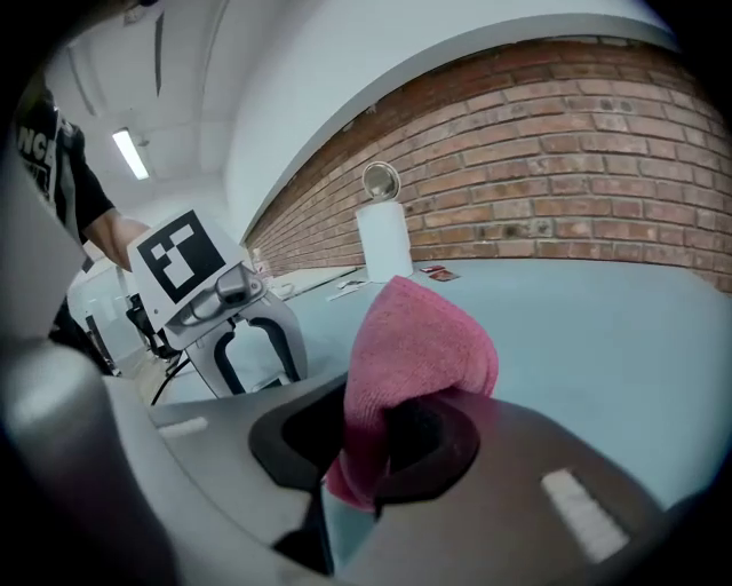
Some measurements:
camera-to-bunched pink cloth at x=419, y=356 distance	3 inches
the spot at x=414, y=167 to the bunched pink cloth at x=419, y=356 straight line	27 inches
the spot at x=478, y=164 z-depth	16 inches
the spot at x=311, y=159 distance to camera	35 inches
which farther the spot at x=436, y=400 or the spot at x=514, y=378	the spot at x=514, y=378
